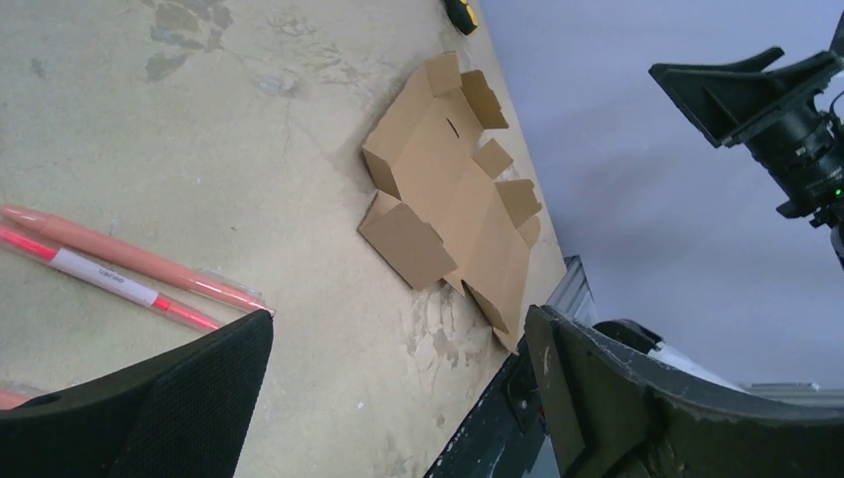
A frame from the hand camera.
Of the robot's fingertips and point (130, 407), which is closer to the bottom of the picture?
Point (130, 407).
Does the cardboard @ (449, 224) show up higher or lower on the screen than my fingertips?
Higher.
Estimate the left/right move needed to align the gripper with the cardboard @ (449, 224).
Right by 3.2 centimeters.
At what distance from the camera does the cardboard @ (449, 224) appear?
49.9 centimeters.
